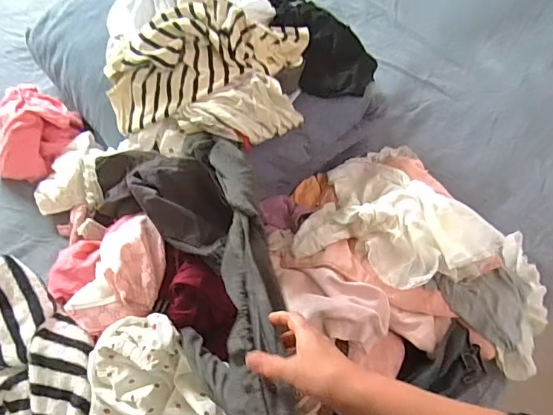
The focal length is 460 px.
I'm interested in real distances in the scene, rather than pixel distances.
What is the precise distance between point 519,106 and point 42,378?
4.231 feet

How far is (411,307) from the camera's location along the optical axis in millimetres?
902

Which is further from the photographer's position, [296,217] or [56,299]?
[296,217]

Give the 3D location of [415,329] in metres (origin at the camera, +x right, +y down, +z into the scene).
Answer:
(0.262, 0.232, 0.862)

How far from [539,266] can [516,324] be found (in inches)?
7.91

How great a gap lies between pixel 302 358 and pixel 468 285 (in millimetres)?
593

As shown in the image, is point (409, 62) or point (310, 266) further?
point (409, 62)

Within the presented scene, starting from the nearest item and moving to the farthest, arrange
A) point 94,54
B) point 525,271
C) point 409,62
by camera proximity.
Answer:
point 525,271 < point 94,54 < point 409,62

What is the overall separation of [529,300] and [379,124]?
540 mm

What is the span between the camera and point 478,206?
1120 millimetres

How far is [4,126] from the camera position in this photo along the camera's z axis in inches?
41.64

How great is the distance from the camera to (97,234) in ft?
3.059

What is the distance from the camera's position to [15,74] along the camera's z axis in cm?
126.1

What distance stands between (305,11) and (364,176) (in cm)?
36.4

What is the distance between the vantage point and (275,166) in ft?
3.268

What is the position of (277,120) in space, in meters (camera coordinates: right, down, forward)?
(0.002, -0.164, 0.919)

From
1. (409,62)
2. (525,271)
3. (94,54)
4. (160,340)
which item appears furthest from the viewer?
(409,62)

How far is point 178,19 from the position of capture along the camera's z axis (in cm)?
90.6

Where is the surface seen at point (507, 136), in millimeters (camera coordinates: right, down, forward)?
(586, -174, 1218)

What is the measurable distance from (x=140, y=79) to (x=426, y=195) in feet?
1.980

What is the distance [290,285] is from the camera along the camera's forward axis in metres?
0.885

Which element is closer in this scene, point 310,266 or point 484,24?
point 310,266

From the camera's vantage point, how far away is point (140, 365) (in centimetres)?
75.8
